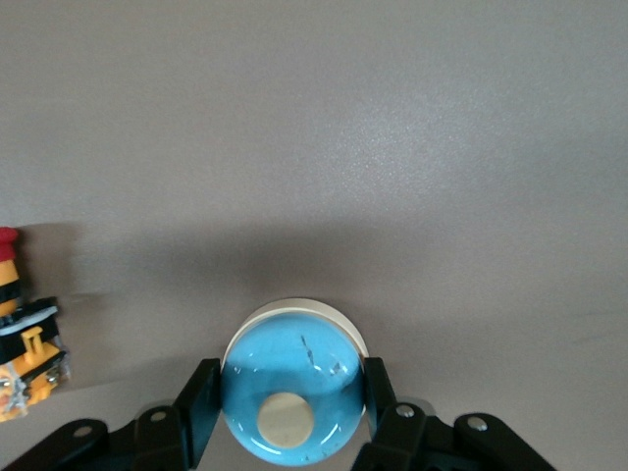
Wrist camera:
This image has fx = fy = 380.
For this image, is the bell near (x=290, y=378) less than 0.1 metres away from the camera? Answer yes or no. No
Distance, point (x=339, y=200) to the bell near (x=290, y=378)? Around 0.075 metres
Point (x=547, y=375) is how far from the camera? Around 0.168 metres
